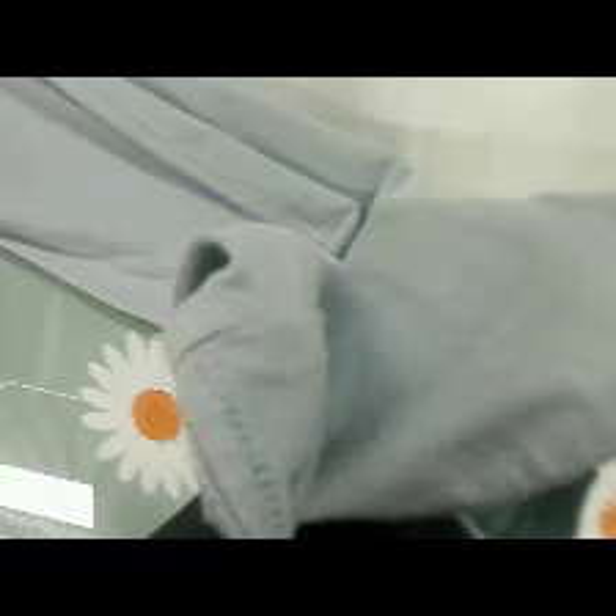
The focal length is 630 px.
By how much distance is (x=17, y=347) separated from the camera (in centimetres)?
47.4

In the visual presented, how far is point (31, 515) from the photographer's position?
49.8 cm

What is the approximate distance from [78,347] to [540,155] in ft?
1.087

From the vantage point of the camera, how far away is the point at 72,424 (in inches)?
18.77

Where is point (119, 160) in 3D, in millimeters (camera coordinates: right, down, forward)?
(-99, -122, 424)

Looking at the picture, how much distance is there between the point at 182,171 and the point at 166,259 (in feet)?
0.196

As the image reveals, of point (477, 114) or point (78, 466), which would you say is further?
point (78, 466)

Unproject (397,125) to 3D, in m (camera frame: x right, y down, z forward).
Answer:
(0.078, -0.131, 0.379)

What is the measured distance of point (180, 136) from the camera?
41.2 cm

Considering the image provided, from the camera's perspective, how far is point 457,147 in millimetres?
374

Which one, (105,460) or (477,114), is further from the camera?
(105,460)

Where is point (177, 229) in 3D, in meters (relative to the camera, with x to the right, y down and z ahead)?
(-0.061, -0.077, 0.427)

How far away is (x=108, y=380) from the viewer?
46.2 cm

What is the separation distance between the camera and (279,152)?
0.400m

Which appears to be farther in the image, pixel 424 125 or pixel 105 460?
pixel 105 460

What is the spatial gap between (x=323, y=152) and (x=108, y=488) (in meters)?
0.291

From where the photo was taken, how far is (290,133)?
396 mm

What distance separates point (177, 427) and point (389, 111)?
0.257 meters

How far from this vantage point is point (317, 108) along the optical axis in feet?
1.274

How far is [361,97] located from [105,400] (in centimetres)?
27.3

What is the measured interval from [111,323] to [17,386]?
95 millimetres
